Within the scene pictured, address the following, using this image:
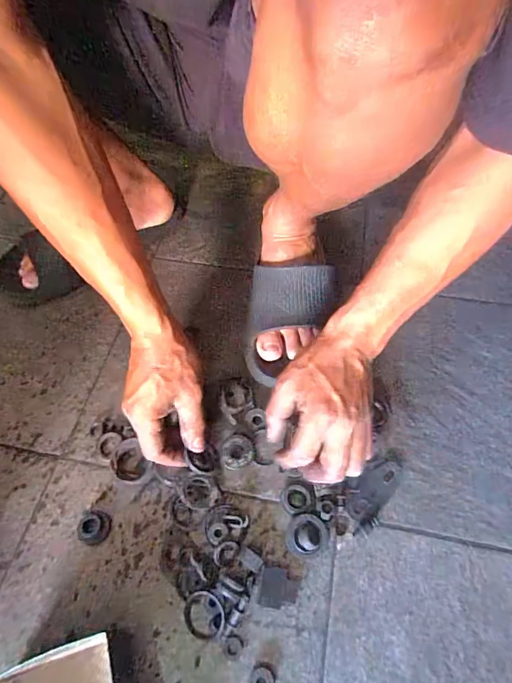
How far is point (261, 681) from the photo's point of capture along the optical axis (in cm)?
33.1

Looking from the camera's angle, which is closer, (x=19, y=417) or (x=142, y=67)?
(x=142, y=67)

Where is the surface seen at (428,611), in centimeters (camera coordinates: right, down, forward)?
(14.9, 23.3, 35.3)

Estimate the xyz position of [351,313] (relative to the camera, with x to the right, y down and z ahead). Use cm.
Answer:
(8.7, -2.6, 37.3)

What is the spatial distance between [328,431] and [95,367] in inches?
11.84

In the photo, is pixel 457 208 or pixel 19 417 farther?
pixel 19 417

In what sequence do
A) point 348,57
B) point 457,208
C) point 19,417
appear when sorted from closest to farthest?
point 348,57 → point 457,208 → point 19,417

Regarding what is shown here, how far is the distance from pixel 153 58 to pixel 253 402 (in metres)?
0.369

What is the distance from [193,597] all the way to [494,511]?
29.3 centimetres

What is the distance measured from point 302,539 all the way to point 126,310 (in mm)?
264

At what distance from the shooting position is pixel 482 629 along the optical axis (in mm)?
343

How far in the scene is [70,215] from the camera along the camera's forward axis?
0.325 meters

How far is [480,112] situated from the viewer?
28.4 centimetres

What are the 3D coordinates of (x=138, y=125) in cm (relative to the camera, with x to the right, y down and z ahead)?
(-12.8, -23.5, 44.6)

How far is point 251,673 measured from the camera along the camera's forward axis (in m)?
0.334

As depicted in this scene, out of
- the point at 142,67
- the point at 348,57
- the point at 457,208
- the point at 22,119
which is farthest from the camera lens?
the point at 142,67

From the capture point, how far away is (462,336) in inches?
19.62

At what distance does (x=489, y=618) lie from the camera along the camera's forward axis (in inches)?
13.64

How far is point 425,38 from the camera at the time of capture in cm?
17.4

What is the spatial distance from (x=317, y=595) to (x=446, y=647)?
0.361 feet

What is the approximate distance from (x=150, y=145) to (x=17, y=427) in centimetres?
35.0

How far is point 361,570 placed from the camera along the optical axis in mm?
372

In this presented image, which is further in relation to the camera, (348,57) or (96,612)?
(96,612)
